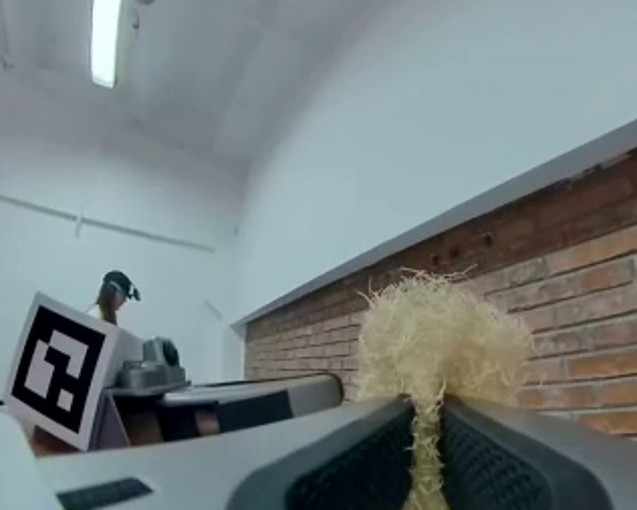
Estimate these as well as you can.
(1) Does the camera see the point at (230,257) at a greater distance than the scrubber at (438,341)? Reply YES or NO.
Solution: YES.
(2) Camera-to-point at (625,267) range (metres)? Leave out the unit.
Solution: 0.39
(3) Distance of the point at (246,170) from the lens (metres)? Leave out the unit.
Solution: 3.46
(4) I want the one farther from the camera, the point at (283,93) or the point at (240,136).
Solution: point at (240,136)
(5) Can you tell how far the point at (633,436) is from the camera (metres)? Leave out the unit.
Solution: 0.31
